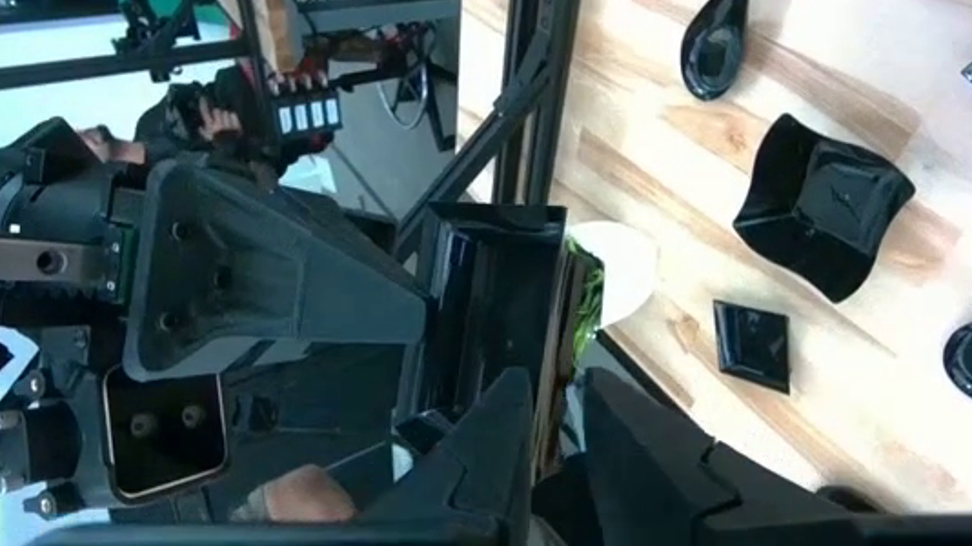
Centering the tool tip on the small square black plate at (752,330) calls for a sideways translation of 16.4 cm to the right.
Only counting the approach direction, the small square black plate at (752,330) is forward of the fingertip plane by 29.9 cm.
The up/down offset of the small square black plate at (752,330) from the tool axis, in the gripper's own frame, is 11.8 cm down.
